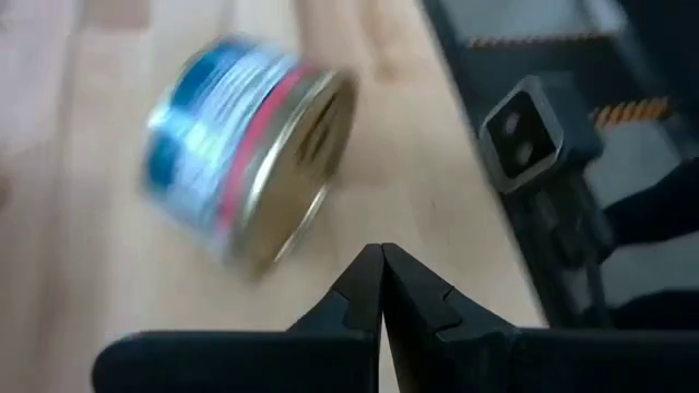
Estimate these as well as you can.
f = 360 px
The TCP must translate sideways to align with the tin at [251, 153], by 3.8cm to the left.
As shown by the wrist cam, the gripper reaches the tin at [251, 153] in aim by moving up.
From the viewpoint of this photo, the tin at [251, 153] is 9.8cm away.
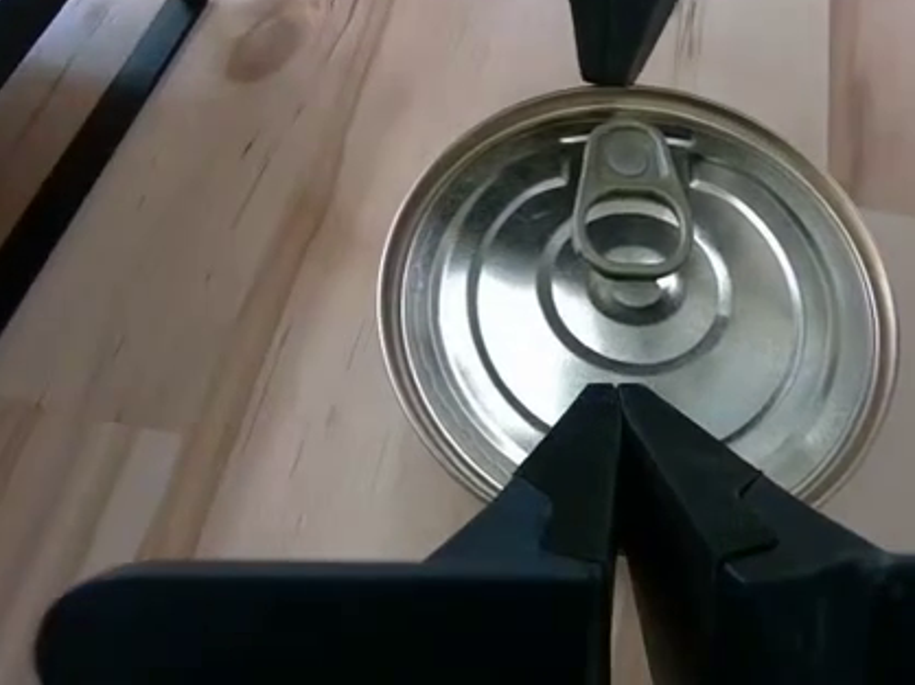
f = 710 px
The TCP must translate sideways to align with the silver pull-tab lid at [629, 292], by 0.2cm to the right.
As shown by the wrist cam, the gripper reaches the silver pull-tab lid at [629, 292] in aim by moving up.
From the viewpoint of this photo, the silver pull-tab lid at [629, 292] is 11.8cm away.
